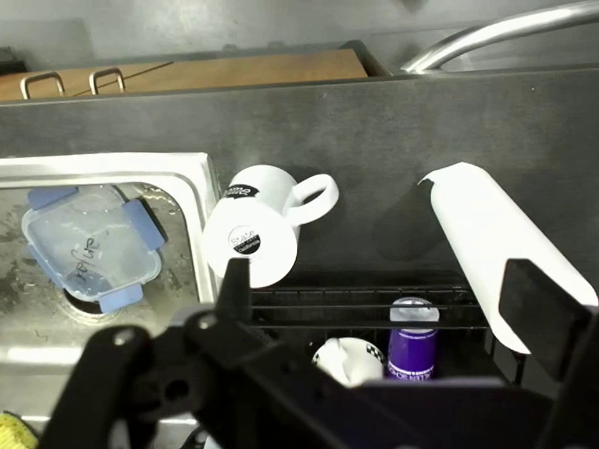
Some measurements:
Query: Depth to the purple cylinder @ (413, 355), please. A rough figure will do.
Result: around 46 centimetres
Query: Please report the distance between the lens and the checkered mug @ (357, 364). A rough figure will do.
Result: around 48 centimetres
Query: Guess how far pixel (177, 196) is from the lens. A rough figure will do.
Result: around 50 centimetres
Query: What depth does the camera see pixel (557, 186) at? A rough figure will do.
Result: around 48 centimetres
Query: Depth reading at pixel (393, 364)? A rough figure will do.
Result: around 48 centimetres
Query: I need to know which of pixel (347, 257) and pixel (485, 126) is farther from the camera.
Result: pixel (347, 257)
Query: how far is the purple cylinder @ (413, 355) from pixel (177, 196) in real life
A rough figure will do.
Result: around 30 centimetres
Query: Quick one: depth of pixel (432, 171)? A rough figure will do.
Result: around 48 centimetres
